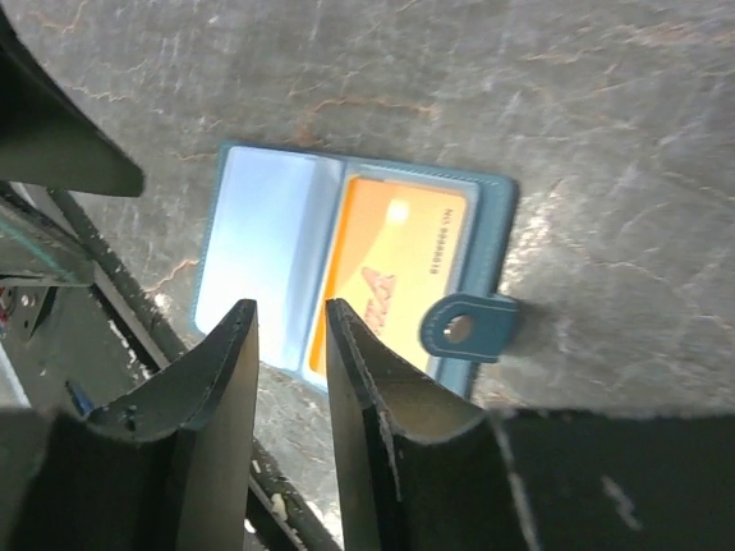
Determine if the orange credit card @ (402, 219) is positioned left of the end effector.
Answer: no
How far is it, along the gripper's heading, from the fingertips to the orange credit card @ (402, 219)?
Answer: 6.4 cm
